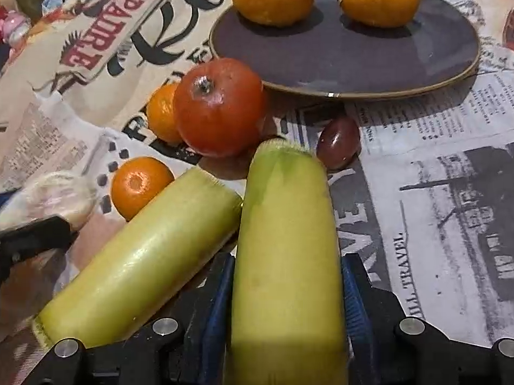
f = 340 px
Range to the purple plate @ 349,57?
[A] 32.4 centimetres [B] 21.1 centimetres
B
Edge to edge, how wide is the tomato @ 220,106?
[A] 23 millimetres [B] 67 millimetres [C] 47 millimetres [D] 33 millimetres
C
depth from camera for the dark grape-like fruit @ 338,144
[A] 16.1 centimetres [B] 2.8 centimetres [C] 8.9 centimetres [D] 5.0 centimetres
A
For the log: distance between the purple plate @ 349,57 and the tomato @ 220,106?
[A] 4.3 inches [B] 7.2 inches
A
